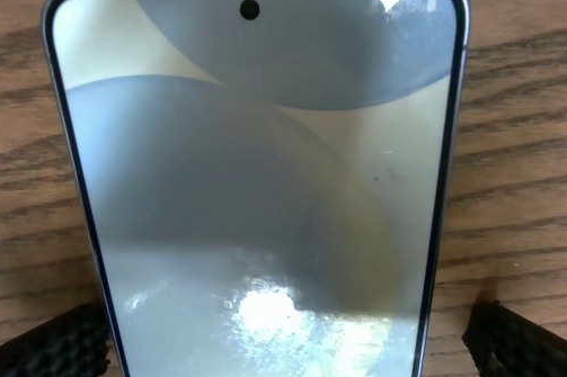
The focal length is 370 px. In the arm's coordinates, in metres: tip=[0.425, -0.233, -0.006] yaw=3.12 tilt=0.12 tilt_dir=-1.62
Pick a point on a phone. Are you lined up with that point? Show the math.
Phone: pixel (257, 104)
Spot straight below the gripper: (279, 324)
Error right in the image ≈ -0.005 m
Error up in the image ≈ 0.057 m
Image right, in the arm's axes = (cos(yaw), sin(yaw)) = (cos(3.12), sin(3.12)) = (-1.000, 0.022)
Image up, in the arm's axes = (-sin(yaw), cos(yaw)) = (-0.022, -1.000)
Move = error right × image right + error up × image up = -0.005 × (-1.000, 0.022) + 0.057 × (-0.022, -1.000) = (0.004, -0.057) m
Goal = tip + move = (0.425, -0.233) + (0.004, -0.057) = (0.429, -0.290) m
Length of the move = √(0.004² + (-0.057)²) = 0.057 m
Lined up (within 0.02 m)? 0.057 ≥ 0.02, so no
